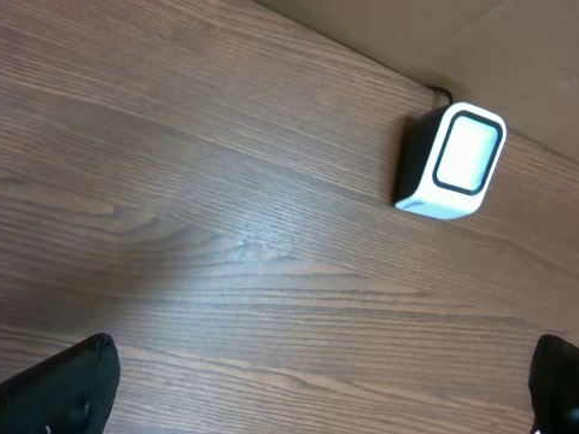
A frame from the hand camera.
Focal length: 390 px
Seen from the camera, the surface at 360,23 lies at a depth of 424 millimetres.
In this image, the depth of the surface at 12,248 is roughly 356 millimetres.
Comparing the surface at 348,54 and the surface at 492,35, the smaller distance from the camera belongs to the surface at 492,35.
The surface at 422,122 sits 445 millimetres from the camera.
